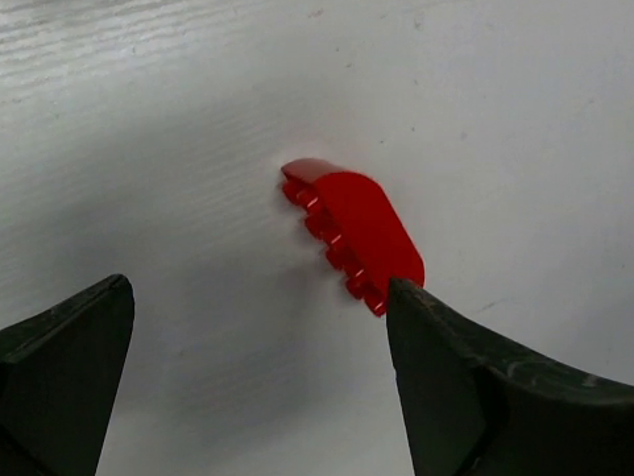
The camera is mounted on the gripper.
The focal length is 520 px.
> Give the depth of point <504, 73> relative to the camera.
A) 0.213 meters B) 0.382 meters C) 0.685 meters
A) 0.213 meters
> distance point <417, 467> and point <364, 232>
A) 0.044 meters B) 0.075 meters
B) 0.075 meters
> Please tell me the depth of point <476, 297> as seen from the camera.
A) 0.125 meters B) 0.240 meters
B) 0.240 meters
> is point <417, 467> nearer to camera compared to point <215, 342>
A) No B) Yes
B) Yes
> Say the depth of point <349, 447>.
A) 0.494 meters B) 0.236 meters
B) 0.236 meters
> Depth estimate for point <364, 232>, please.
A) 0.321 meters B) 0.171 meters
B) 0.171 meters
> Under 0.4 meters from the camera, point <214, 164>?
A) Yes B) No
A) Yes
